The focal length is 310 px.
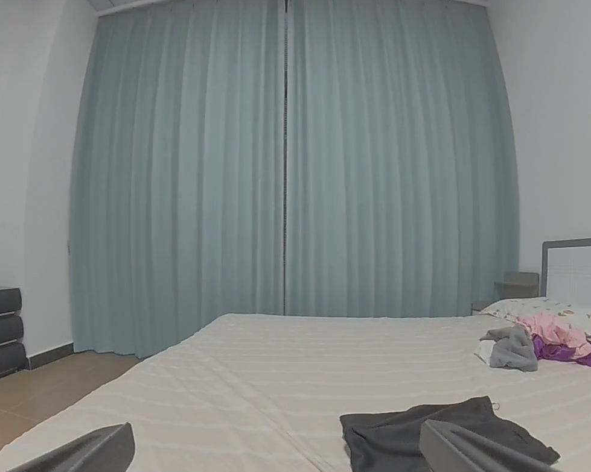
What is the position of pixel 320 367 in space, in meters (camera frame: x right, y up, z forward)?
(0.073, -0.361, 0.814)

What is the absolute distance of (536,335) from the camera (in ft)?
2.702

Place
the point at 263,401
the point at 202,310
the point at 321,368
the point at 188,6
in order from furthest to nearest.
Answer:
the point at 188,6 → the point at 202,310 → the point at 321,368 → the point at 263,401

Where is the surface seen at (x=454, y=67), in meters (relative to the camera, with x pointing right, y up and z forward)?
(1.195, 1.290, 2.108)

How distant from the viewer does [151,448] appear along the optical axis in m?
0.377

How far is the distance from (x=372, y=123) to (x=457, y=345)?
5.103 ft

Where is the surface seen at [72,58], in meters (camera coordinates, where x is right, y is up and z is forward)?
(-1.717, 1.470, 1.984)

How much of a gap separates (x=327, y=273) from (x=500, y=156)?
153.5 centimetres

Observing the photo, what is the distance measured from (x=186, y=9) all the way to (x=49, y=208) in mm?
1885

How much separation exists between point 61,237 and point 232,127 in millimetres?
1475

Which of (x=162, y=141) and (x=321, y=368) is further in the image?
(x=162, y=141)

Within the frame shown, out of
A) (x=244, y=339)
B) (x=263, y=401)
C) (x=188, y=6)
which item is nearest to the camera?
(x=263, y=401)

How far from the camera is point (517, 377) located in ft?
2.208

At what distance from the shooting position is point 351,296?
6.488 feet

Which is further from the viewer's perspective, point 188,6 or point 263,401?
point 188,6

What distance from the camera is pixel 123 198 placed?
206.4 cm

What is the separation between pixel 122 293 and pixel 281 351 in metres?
1.572

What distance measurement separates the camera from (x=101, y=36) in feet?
7.244

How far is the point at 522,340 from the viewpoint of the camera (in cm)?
78.2

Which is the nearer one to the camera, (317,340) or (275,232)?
(317,340)

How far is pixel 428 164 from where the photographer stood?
204.0 cm

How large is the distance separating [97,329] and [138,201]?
100.3 cm

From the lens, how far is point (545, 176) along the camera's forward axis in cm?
172.3
